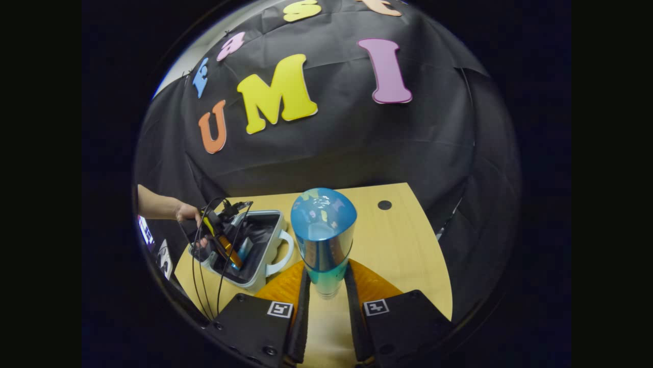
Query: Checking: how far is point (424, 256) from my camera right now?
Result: 0.393 m
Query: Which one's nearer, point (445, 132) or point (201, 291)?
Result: point (201, 291)
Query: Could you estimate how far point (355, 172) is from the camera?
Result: 0.750 m
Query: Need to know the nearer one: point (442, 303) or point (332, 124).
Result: point (442, 303)
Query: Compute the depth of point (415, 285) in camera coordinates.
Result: 0.327 m
